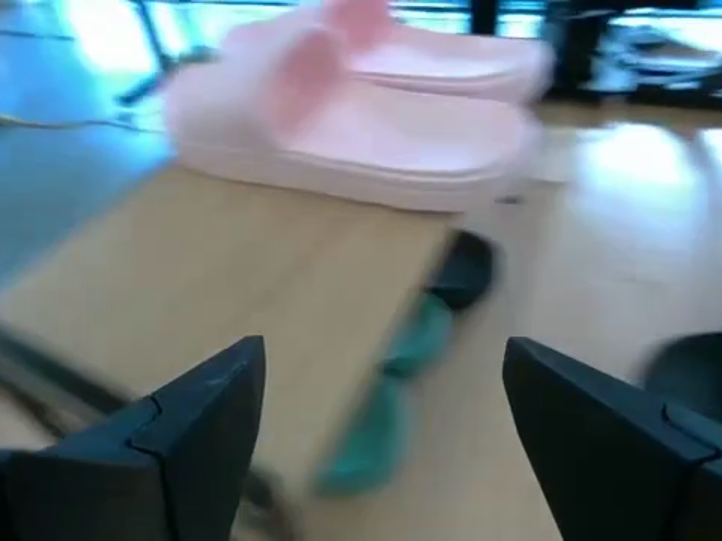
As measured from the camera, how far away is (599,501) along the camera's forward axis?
0.079 meters

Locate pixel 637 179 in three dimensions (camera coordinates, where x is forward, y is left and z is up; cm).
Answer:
(53.7, -29.2, 9.7)

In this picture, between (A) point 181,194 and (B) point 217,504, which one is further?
(A) point 181,194

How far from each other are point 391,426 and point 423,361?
0.203ft

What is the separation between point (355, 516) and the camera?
299mm

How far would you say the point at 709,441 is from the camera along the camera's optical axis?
0.066 m

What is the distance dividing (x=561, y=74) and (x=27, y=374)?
66.9 centimetres

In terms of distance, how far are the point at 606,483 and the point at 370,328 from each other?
147 mm

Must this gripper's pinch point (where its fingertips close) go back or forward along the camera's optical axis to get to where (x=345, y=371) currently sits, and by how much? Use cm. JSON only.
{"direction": "forward", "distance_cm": 9.4}

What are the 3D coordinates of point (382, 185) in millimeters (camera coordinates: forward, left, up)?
(265, -11, 46)

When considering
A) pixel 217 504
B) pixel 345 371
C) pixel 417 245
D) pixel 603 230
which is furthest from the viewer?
pixel 603 230

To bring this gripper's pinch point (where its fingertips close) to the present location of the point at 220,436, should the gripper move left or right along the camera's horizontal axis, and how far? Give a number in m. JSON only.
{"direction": "left", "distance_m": 0.025}

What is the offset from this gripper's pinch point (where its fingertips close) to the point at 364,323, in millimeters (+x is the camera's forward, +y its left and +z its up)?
(112, 1, -4)

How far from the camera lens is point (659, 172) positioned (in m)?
0.544

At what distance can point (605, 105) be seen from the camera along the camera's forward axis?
0.651 metres

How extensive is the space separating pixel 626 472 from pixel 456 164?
0.668ft

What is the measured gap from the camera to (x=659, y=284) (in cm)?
42.9

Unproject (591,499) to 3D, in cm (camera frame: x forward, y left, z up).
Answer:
(8.0, -3.7, -3.7)

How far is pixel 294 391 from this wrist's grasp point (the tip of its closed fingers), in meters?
0.098

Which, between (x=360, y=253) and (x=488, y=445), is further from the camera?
(x=488, y=445)

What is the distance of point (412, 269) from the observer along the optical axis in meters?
0.244

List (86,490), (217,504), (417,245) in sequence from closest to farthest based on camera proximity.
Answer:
1. (86,490)
2. (217,504)
3. (417,245)

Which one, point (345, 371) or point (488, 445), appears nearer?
point (345, 371)

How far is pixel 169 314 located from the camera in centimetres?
23.0

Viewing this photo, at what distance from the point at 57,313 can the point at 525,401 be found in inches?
8.95

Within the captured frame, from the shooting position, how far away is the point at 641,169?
55.0 centimetres

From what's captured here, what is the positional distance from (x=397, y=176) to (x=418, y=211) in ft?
0.083
